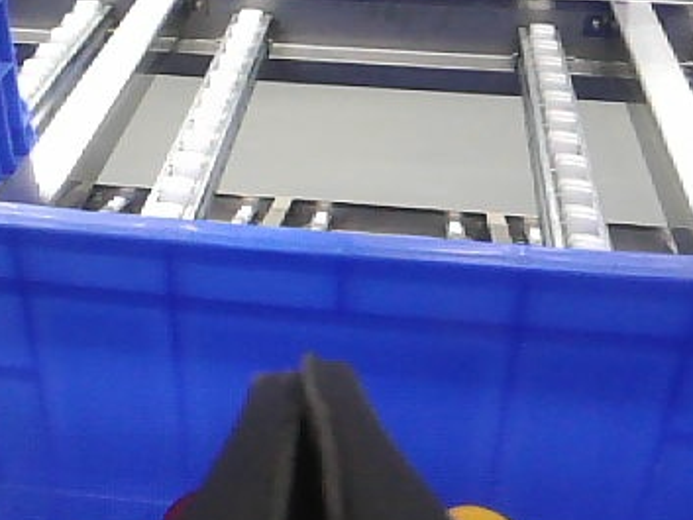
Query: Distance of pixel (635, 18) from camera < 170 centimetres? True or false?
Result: true
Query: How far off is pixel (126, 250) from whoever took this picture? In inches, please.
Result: 15 inches
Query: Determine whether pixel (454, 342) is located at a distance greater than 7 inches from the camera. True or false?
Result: true
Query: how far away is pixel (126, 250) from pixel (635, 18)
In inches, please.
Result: 29 inches
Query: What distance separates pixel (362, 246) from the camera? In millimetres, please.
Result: 377 millimetres
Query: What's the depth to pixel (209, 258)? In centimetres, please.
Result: 38 centimetres
